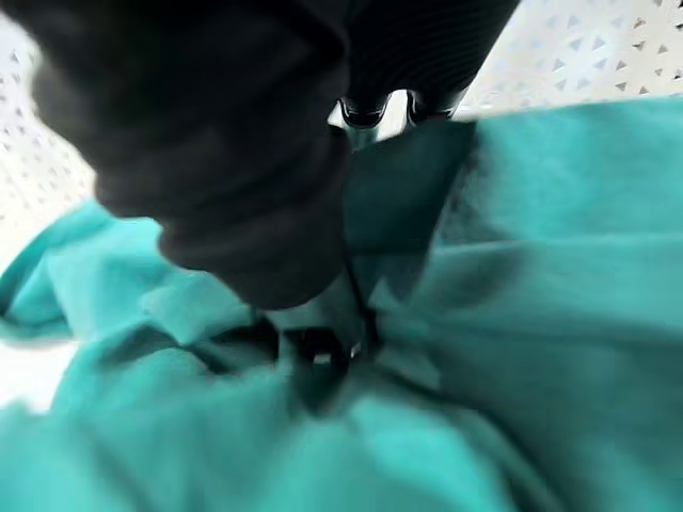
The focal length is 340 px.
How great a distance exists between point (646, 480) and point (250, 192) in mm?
92

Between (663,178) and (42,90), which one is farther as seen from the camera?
(663,178)

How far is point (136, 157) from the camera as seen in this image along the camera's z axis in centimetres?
6.1

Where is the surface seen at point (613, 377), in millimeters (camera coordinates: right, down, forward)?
(66, 24, 78)

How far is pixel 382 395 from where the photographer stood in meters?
0.09

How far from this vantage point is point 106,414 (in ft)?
0.26

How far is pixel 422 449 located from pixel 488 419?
19 mm

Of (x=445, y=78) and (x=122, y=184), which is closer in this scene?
(x=122, y=184)

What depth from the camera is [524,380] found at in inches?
3.18

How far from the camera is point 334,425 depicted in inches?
2.95

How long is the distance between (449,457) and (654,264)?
7.8 cm

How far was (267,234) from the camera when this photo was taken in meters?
0.07

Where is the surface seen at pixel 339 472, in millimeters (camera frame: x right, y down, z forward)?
(3, 40, 68)

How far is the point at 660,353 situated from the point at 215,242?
0.349ft

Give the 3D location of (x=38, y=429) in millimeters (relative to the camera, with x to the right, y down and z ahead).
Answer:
(-63, 35, 74)

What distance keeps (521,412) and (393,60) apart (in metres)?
0.10

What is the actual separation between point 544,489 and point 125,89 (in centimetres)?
10.8

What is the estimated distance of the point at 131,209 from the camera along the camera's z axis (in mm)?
72

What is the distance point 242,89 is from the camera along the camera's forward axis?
0.05 meters

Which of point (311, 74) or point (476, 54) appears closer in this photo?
point (311, 74)

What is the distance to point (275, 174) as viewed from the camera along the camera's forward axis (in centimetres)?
6.3
